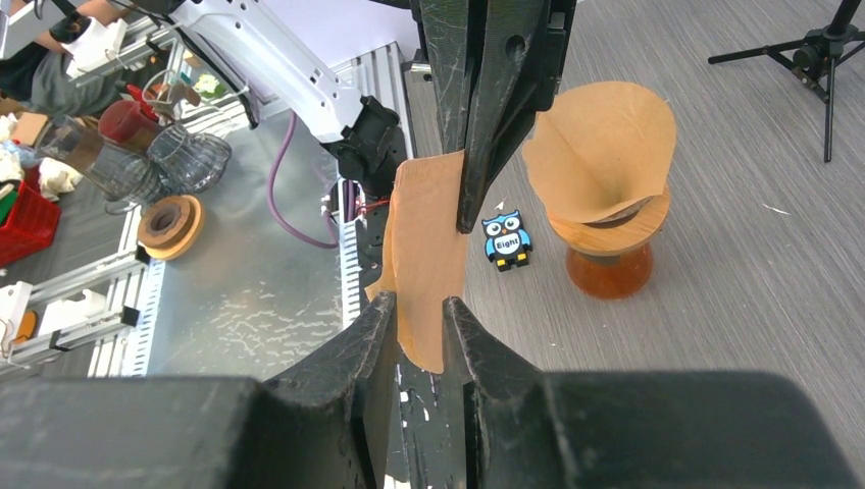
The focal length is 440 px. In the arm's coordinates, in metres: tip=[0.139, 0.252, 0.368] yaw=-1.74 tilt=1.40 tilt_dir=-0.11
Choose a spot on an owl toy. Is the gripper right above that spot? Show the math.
Owl toy: at (509, 241)
Going straight down, the gripper lands at: (534, 431)
Error right in the image: about -0.002 m
Error up in the image: about 0.210 m
Image right, in the arm's axes = (cos(yaw), sin(yaw)) = (cos(-1.74), sin(-1.74)) = (-0.168, -0.986)
Image up, in the arm's axes = (-sin(yaw), cos(yaw)) = (0.986, -0.168)
Move = error right * image right + error up * image up = -0.002 * (-0.168, -0.986) + 0.210 * (0.986, -0.168) = (0.207, -0.033) m
Target = tip + move = (0.139, 0.252) + (0.207, -0.033) = (0.346, 0.219) m
Distance to move = sqrt(0.207^2 + (-0.033)^2) = 0.210 m
Lined up (within 0.02 m)? 0.210 >= 0.02, so no
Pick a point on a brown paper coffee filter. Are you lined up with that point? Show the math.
Brown paper coffee filter: at (599, 150)
Going straight down, the gripper lands at: (534, 431)
Error right in the image: about 0.095 m
Error up in the image: about 0.189 m
Image right, in the arm's axes = (cos(yaw), sin(yaw)) = (cos(-1.74), sin(-1.74)) = (-0.168, -0.986)
Image up, in the arm's axes = (-sin(yaw), cos(yaw)) = (0.986, -0.168)
Move = error right * image right + error up * image up = 0.095 * (-0.168, -0.986) + 0.189 * (0.986, -0.168) = (0.170, -0.125) m
Target = tip + move = (0.139, 0.252) + (0.170, -0.125) = (0.309, 0.127) m
Distance to move = sqrt(0.170^2 + (-0.125)^2) = 0.211 m
Lined up (within 0.02 m)? 0.211 >= 0.02, so no
